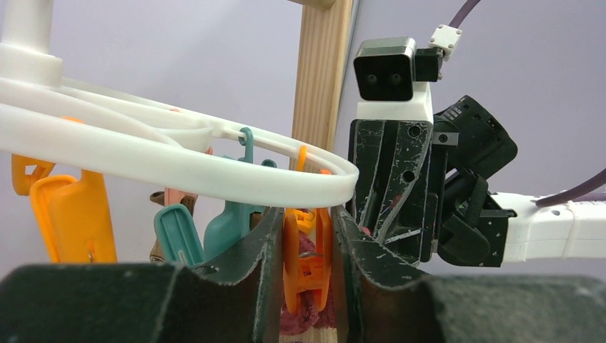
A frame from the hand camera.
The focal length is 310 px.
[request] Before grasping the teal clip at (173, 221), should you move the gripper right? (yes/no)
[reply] No
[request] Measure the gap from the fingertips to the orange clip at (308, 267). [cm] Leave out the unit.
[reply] 2.6
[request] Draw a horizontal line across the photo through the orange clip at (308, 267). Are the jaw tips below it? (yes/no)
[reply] No
